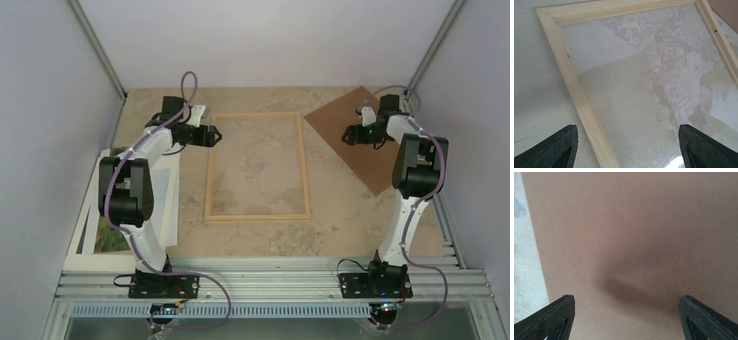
Looking at the gripper, is the brown backing board at (727, 10) off to its left or its right? Right
Estimate the camera's range to the brown backing board at (727, 10). Report lengths in mm. About 350mm
The brown backing board at (727, 10): does the gripper go up or down in its camera picture to point straight at it? Up
